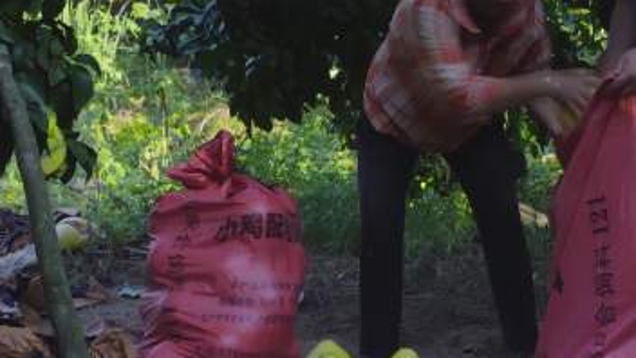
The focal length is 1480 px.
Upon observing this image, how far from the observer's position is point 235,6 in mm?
4732

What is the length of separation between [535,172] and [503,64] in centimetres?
370

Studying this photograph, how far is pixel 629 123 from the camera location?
3.23 metres

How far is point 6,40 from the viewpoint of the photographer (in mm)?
2888

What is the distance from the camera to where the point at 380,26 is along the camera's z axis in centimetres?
477

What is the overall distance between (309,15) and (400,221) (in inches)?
39.2

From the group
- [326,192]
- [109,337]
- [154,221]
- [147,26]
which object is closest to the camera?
[109,337]

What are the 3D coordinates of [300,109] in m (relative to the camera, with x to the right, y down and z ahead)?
(-0.06, -0.23, 4.99)

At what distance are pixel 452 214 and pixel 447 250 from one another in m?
0.40

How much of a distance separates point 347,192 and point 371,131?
9.25 feet

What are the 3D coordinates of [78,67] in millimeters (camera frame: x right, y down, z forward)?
(-508, -237, 3185)

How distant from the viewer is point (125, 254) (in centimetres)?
614

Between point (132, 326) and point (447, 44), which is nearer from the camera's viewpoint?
point (447, 44)

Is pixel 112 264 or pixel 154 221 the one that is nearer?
pixel 154 221

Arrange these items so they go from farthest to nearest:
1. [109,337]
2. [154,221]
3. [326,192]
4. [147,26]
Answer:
1. [326,192]
2. [147,26]
3. [154,221]
4. [109,337]

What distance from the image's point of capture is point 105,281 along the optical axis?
5725 millimetres

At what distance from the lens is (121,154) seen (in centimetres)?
861

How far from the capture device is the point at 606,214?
3294 millimetres

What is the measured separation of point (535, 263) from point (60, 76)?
8.61 ft

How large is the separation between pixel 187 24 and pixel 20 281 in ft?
3.53

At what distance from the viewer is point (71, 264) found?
585 centimetres

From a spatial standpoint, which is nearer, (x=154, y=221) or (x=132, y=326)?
(x=154, y=221)

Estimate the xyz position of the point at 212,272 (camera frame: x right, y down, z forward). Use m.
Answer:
(-0.27, 0.24, 3.86)
